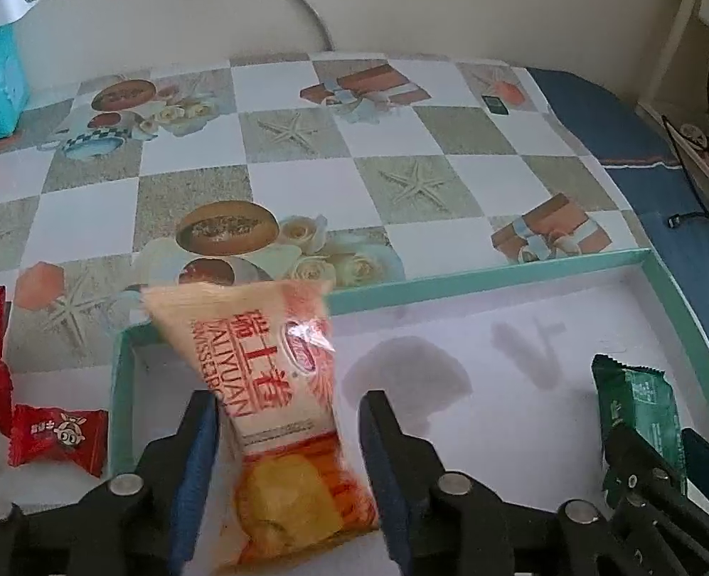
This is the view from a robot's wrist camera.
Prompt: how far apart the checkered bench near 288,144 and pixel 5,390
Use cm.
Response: 21.8cm

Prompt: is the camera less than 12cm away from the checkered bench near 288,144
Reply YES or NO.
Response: NO

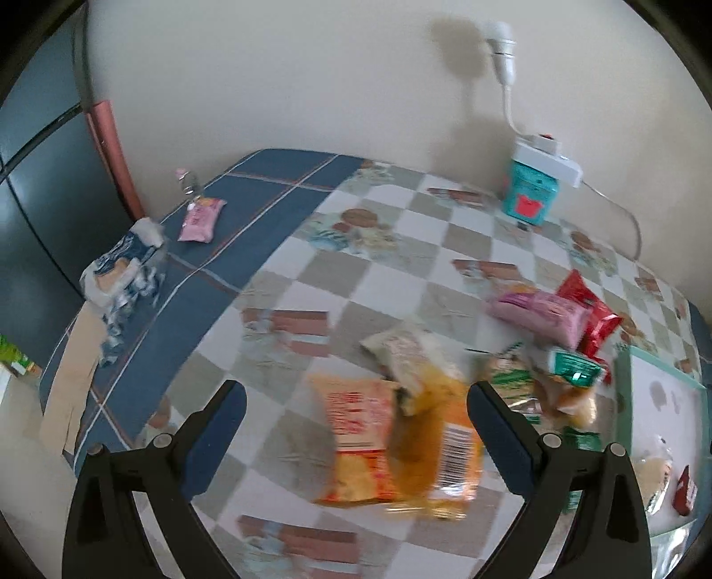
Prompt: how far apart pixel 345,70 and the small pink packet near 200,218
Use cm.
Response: 36.7cm

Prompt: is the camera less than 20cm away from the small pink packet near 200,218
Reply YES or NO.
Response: NO

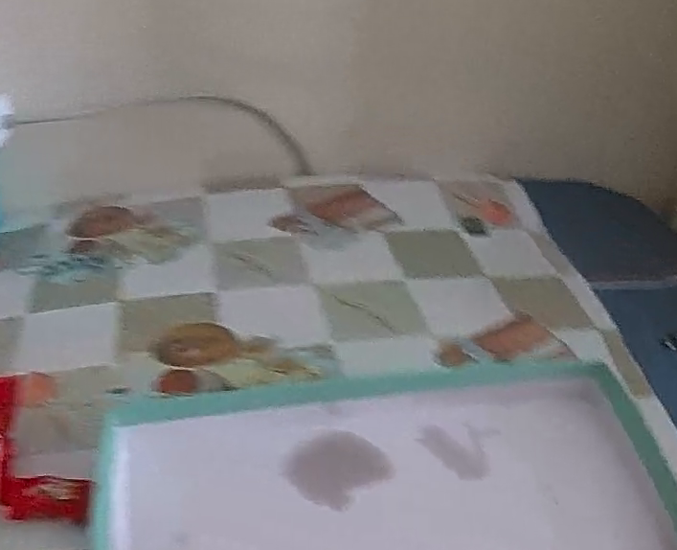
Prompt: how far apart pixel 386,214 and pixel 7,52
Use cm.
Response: 33.6cm

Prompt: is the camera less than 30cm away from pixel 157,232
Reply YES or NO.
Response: NO

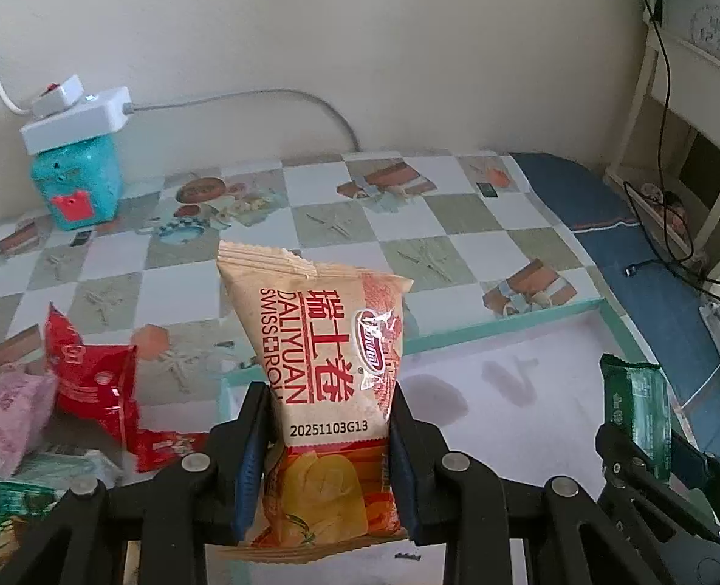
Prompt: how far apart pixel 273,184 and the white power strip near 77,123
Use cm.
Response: 20.8cm

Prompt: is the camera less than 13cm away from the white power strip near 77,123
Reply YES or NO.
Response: NO

